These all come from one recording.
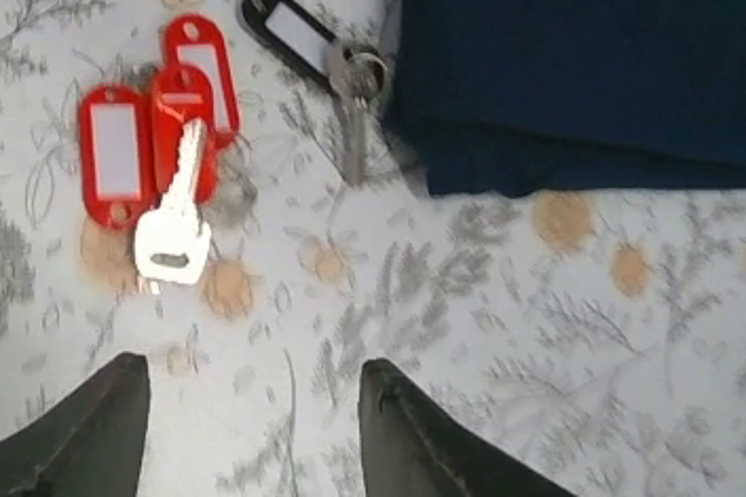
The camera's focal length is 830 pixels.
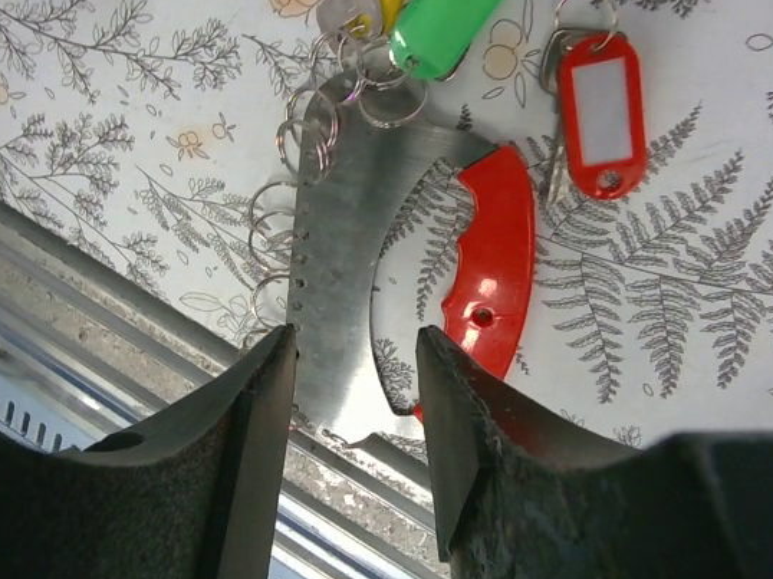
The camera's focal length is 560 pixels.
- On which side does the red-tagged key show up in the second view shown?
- right
